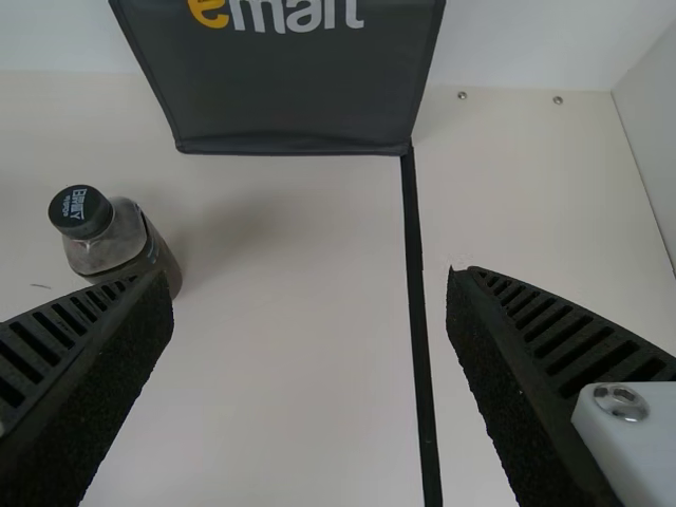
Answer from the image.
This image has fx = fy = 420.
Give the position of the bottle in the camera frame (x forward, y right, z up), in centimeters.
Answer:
(32.5, -17.9, 1.0)
